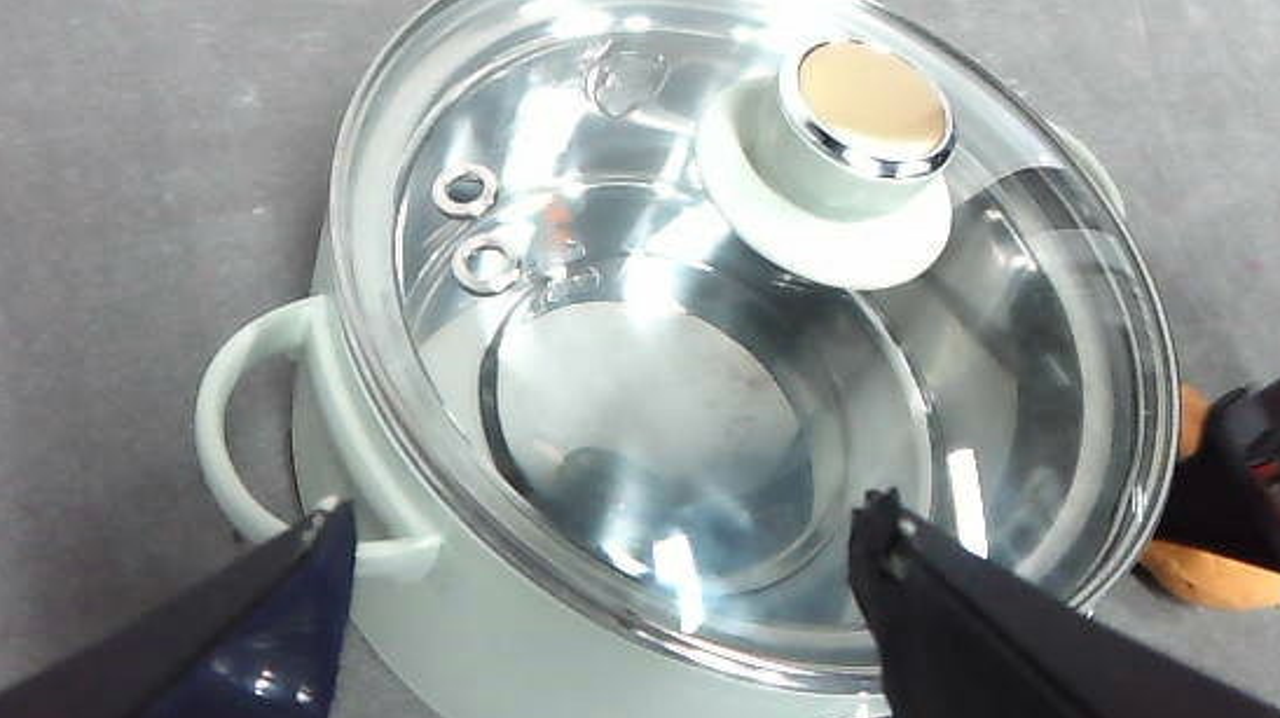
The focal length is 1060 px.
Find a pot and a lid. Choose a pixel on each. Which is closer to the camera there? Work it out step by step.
Pot: at (544, 688), depth ≈ 26.1 cm
Lid: at (752, 316), depth ≈ 41.7 cm
Compare the depths: 26.1 < 41.7
Closer to the camera: pot
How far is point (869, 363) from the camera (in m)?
0.40
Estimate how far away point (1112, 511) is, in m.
0.28
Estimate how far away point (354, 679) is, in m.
0.34
